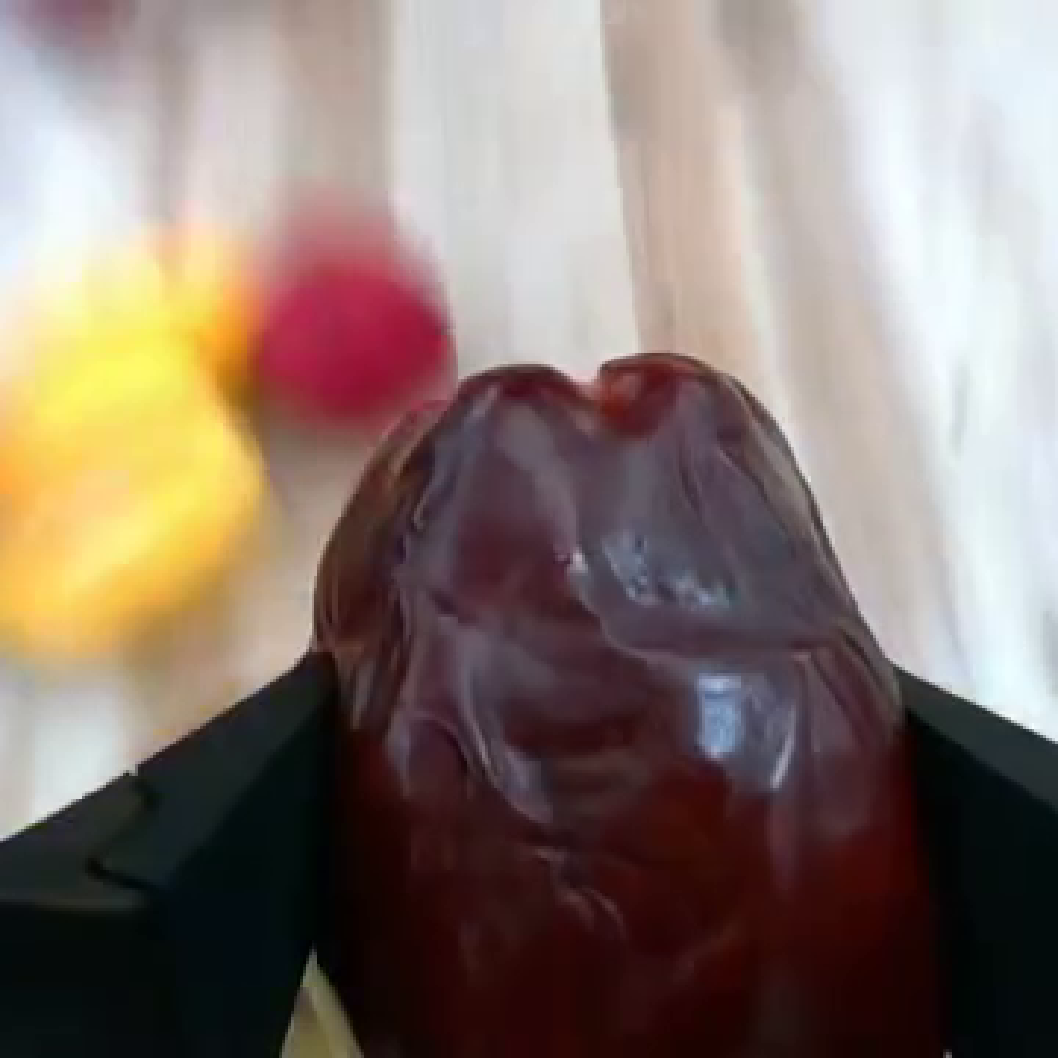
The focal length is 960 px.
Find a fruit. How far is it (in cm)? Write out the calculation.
Location: (351, 339)
Endpoints: (263, 323), (445, 323)
Span in the image = 445 - 263 = 182 px
True span ≈ 5.5 cm
Depth = focal length * true span / span in the image = 960 * 5.5 / 182 = 29.0 cm
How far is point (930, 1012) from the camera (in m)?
0.08
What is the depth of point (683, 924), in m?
0.07
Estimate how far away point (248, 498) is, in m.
0.27
